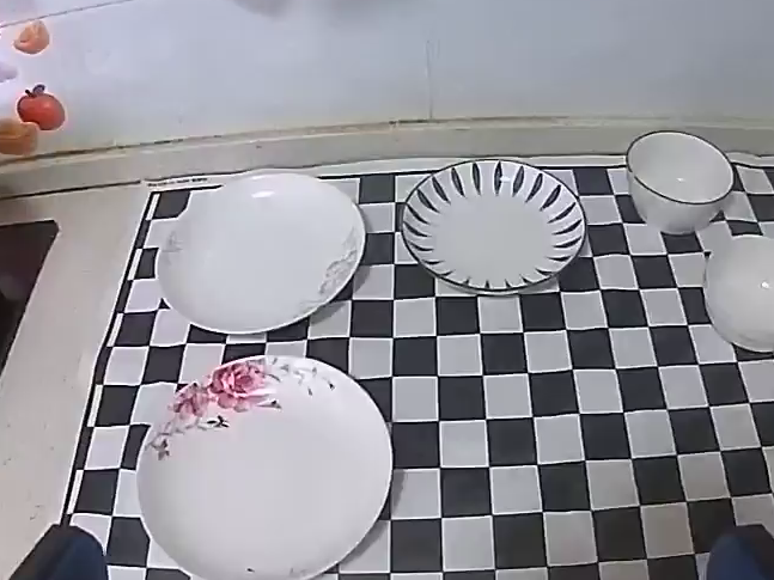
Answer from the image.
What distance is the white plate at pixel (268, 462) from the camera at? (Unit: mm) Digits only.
600
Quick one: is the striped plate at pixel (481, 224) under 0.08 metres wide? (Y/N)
N.
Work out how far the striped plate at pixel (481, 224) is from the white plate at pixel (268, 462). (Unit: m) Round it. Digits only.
0.33
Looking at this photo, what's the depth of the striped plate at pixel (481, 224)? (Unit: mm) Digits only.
748
